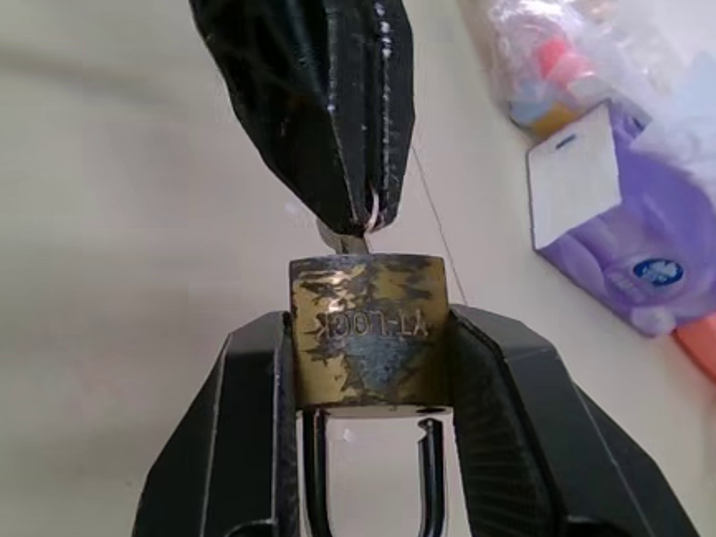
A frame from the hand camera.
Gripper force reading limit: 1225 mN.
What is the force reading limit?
The force reading limit is 1225 mN.

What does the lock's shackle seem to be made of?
The shackle seems to be made of shiny metal.

Depth of the point at (597, 205) from the viewer? Use mm.
about 361 millimetres

At what distance from the camera does the spot at (334, 238) appear? Use mm.
about 104 millimetres

The point at (647, 458) is it farther from camera than the small tarnished brass padlock at (372, 332)? Yes or no?
no

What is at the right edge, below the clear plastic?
A purple package

What distance is the point at (703, 334) from the camera at? Use mm.
about 447 millimetres

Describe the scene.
Black gripper jaws hold a worn brass-colored padlock with its shackle open, above a pale surface. A black tool or holder comes down from the top and meets the lock's keyhole side. On the right are a purple package and some clear plastic wrapping.

